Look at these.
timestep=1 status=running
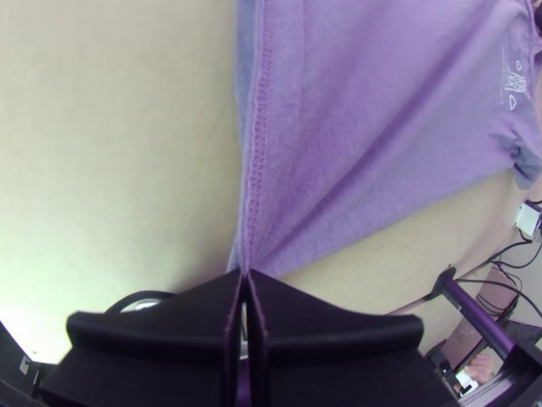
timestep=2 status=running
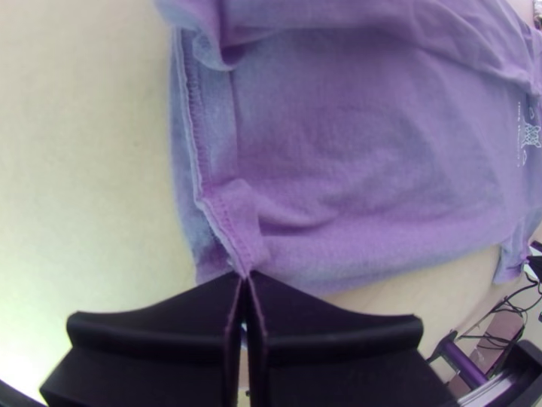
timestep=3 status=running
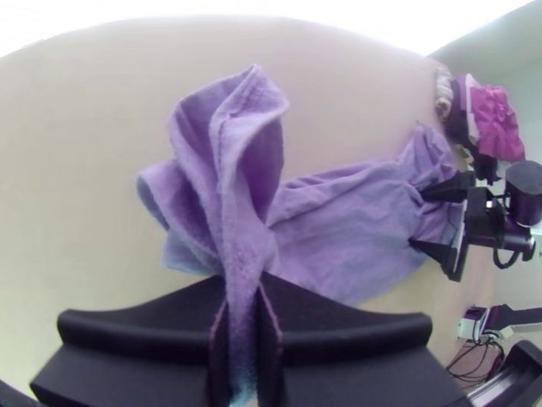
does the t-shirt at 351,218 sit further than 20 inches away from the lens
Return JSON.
{"answer": false}
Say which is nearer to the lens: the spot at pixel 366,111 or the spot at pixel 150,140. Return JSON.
{"answer": "spot at pixel 150,140"}
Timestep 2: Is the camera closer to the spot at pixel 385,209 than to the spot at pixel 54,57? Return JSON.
{"answer": false}
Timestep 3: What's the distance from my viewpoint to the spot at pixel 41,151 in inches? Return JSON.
{"answer_in": 7.0}
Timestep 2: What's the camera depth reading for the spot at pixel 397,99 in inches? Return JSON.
{"answer_in": 5.1}
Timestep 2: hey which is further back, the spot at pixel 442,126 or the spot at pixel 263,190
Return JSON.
{"answer": "spot at pixel 442,126"}
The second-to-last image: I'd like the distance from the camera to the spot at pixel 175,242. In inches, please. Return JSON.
{"answer_in": 5.1}
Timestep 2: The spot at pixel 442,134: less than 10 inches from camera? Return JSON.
{"answer": true}
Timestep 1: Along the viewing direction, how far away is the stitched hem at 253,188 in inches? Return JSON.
{"answer_in": 6.3}
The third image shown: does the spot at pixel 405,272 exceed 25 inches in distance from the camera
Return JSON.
{"answer": false}
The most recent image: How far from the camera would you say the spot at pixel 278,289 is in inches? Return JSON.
{"answer_in": 3.1}
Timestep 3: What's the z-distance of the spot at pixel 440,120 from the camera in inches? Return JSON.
{"answer_in": 18.8}
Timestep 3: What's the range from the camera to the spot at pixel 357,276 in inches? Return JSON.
{"answer_in": 12.0}
